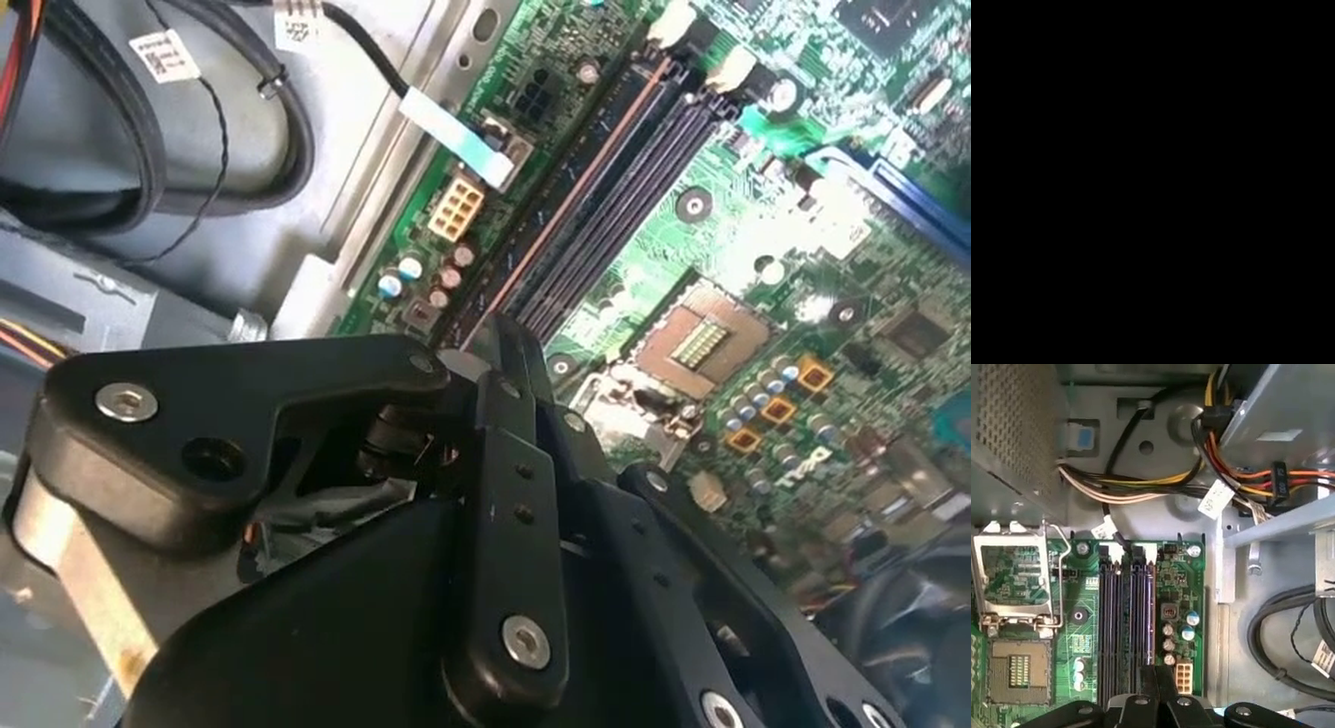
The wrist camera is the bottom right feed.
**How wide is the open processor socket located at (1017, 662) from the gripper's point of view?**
4.1 cm

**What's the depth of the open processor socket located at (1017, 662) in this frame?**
22.3 cm

